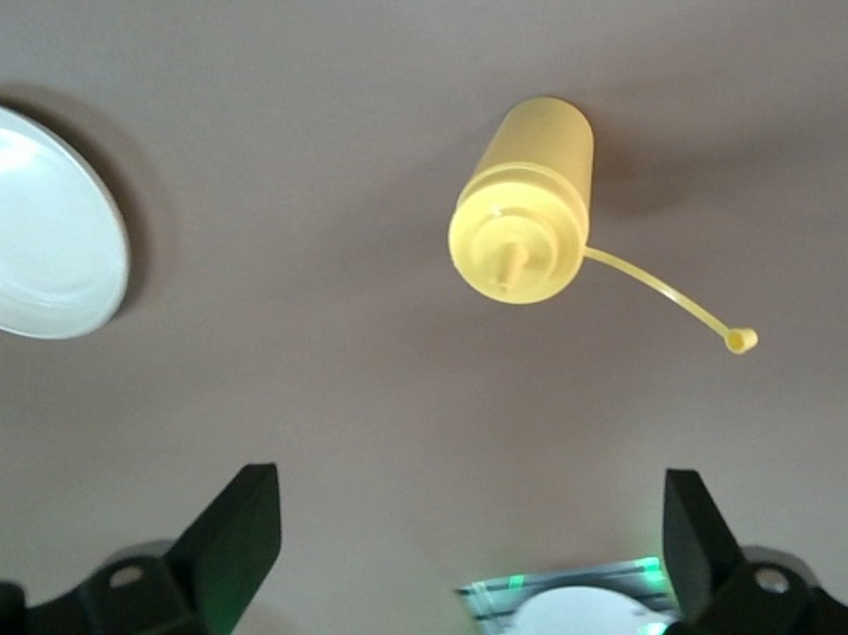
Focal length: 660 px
estimated depth of the yellow bottle at (519,228) - 28.2 cm
hand lateral shift for the yellow bottle at (519,228) - right by 1.1 cm
